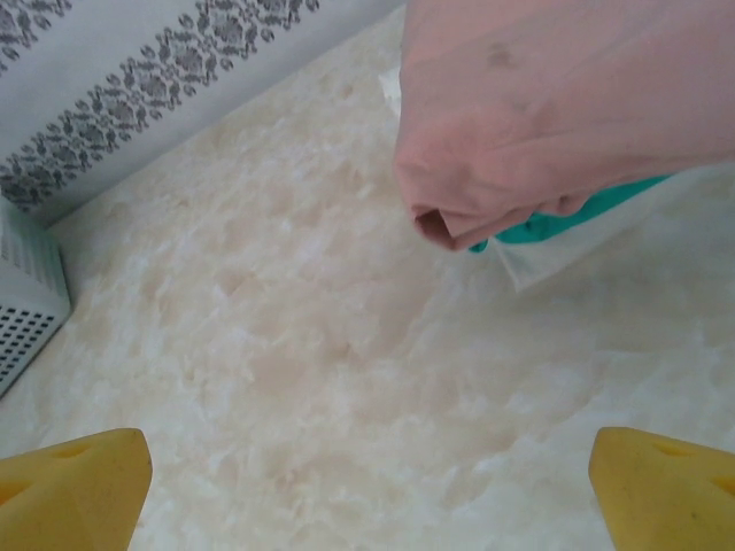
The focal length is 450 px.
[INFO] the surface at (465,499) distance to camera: 8.8 in
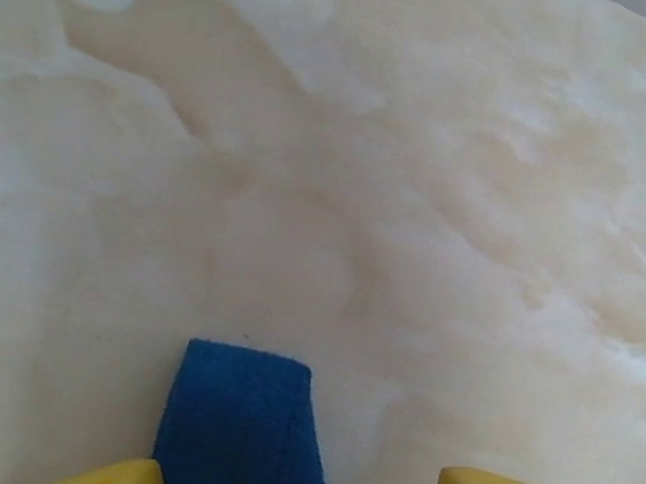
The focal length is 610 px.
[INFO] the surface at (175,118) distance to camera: 4.3 in
